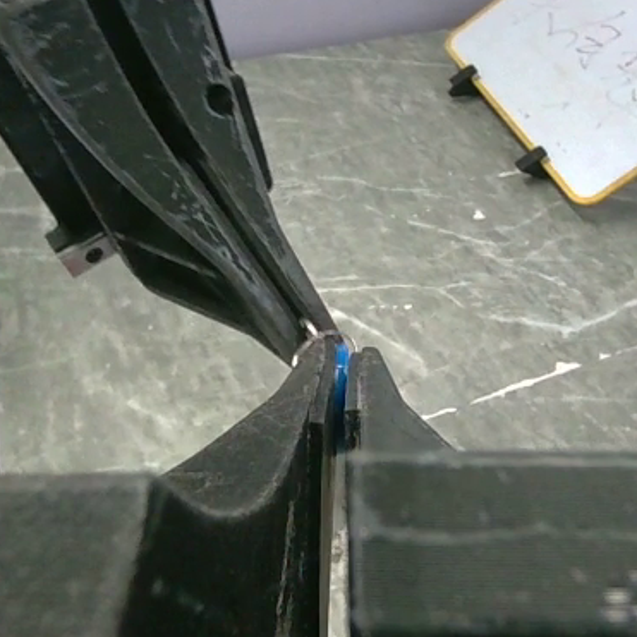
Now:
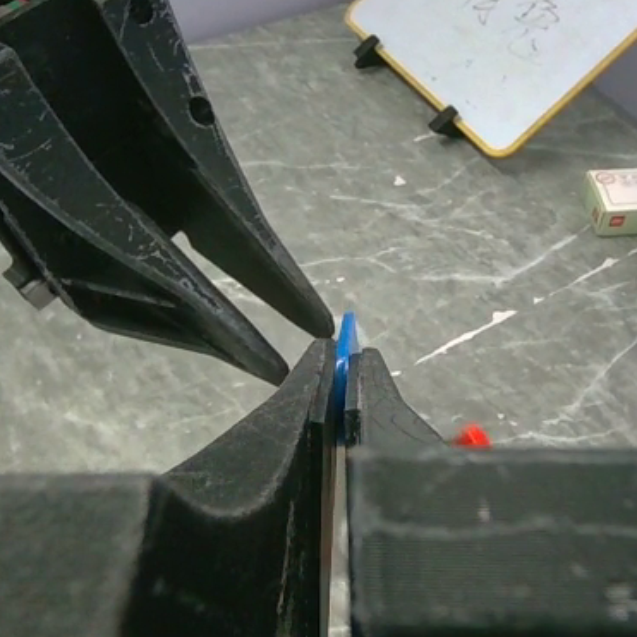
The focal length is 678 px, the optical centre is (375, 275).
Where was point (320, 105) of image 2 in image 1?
[409, 128]
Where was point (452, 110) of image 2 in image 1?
[541, 151]
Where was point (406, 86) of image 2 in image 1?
[497, 120]
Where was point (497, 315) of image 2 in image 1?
[560, 365]
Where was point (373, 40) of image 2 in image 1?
[471, 70]
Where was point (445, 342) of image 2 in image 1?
[504, 386]
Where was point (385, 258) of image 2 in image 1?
[455, 291]
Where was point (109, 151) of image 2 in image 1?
moved
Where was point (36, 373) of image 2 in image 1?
[106, 356]
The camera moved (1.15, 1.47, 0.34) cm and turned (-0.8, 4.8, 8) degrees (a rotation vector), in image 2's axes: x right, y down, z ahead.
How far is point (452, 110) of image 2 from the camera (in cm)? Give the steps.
Same point in image 1: (541, 151)
Lens distortion: small
Corrected for the turn = (541, 151) rotated by (0.8, -4.8, -8) degrees = (463, 126)
Disparity in y = 126 − 110 = 16 px
Pixels from centre = 126 − 275 = -149 px
Depth = (focal length × move down − pixels from centre × move ahead) ÷ disparity = (678 × 1.47 − (-149) × 0.34) ÷ 16 = (996.66 − (-50.66)) ÷ 16 = 1047.32 ÷ 16 = 65.5 cm
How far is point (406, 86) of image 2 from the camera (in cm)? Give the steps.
Same point in image 1: (497, 120)
Lens distortion: small
Corrected for the turn = (497, 120) rotated by (0.8, -4.8, -8) degrees = (416, 100)
Disparity in y = 100 − 86 = 14 px
Pixels from centre = 100 − 275 = -175 px
Depth = (focal length × move down − pixels from centre × move ahead) ÷ disparity = (678 × 1.47 − (-175) × 0.34) ÷ 14 = (996.66 − (-59.5)) ÷ 14 = 1056.16 ÷ 14 = 75.4 cm
